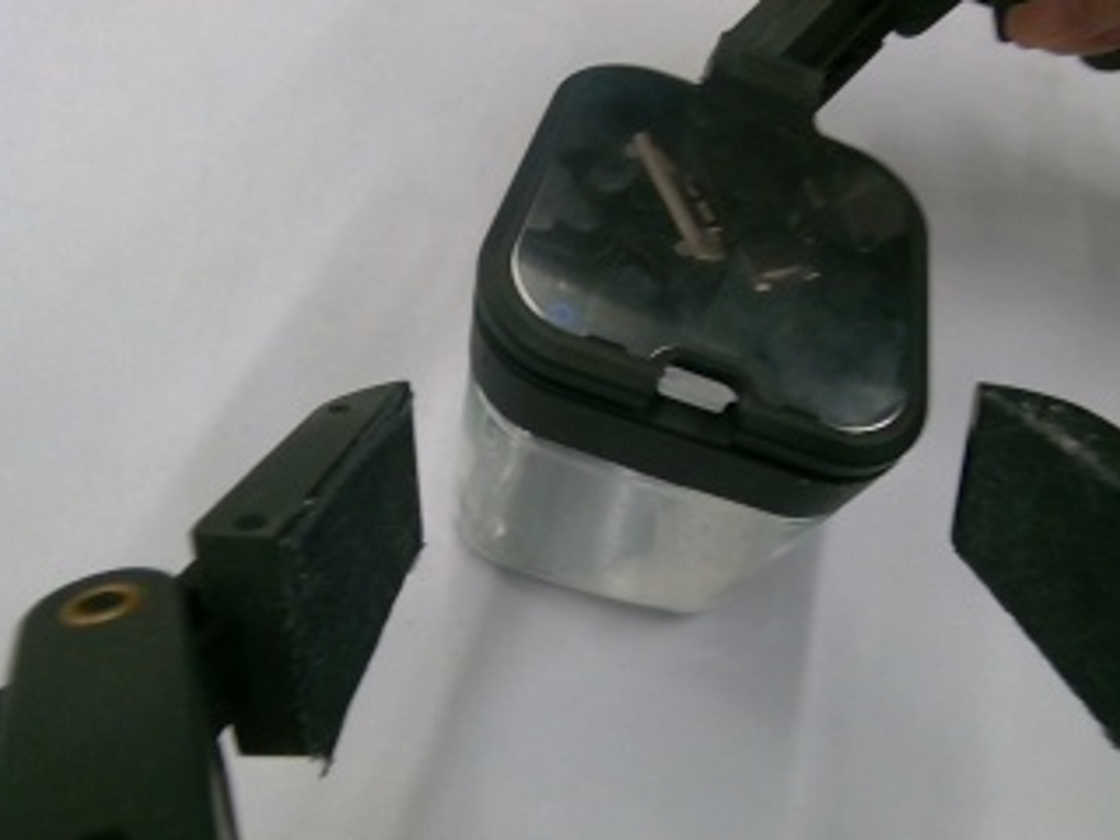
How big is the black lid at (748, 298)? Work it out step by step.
Physical span ≈ 7.3 cm
Endpoints: (494, 223), (923, 351)
Apparent span = √((923 − 494)² + (351 − 223)²) = 448 px
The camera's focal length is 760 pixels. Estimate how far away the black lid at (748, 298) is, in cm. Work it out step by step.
Depth = focal length × physical span / apparent span = 760 × 7.3 / 448 = 12.4 cm
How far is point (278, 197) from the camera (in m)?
0.218
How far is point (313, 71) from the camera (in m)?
0.245
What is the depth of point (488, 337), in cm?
11.3
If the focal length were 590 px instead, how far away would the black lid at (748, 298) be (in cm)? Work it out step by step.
Depth = focal length × physical span / apparent span = 590 × 7.3 / 448 = 9.6 cm
